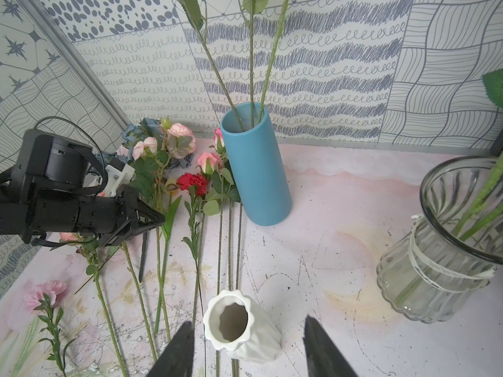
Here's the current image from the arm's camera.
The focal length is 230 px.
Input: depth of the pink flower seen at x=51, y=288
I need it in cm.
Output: approx. 48cm
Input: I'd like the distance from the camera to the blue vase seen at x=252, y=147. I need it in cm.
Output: approx. 32cm
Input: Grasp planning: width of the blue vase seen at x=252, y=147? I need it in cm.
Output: approx. 8cm
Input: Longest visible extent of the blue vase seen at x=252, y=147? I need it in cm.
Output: approx. 21cm
